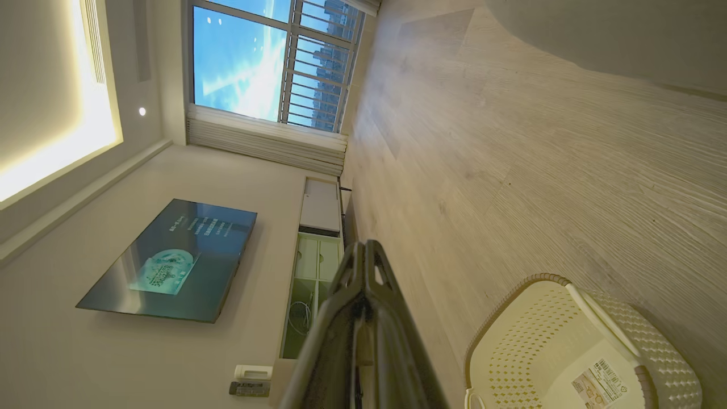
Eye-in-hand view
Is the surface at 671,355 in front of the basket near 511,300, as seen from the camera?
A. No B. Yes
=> B. Yes
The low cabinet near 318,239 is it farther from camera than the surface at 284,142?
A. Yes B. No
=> B. No
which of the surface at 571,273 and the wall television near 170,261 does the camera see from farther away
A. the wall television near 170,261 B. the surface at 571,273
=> A. the wall television near 170,261
